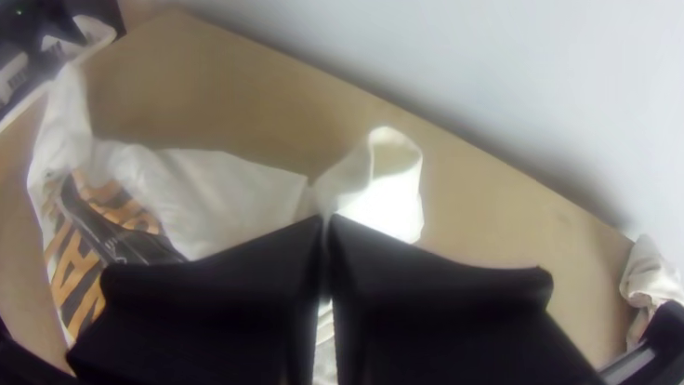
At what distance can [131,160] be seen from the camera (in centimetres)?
29.7

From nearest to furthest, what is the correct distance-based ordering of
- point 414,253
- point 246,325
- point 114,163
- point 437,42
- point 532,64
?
1. point 246,325
2. point 414,253
3. point 114,163
4. point 532,64
5. point 437,42

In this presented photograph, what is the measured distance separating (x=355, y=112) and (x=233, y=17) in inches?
19.91

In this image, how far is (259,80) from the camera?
18.64 inches

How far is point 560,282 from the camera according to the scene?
32.2cm

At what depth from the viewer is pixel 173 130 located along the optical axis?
1.317 ft

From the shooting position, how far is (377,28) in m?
0.511

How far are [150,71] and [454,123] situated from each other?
0.578 m

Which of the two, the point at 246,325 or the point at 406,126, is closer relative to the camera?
the point at 246,325

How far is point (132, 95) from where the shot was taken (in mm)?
434

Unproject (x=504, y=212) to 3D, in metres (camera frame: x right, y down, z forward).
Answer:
(0.208, 0.032, 0.375)

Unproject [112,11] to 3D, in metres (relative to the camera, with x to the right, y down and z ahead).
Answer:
(-1.175, -0.865, 1.112)

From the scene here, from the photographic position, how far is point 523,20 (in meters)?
0.358

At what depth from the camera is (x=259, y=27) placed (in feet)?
2.199

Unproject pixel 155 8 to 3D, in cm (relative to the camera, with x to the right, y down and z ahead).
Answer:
(-69.6, -65.3, 88.7)

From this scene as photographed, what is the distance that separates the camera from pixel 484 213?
372 mm

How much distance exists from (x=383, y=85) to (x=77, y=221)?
57.5cm

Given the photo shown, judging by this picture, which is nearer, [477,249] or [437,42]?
[477,249]

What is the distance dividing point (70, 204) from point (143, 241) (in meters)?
0.159

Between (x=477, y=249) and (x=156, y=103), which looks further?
(x=156, y=103)

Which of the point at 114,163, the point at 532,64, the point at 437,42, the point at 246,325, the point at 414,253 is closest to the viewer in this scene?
the point at 246,325

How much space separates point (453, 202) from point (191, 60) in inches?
19.24

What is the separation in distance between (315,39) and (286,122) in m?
0.286
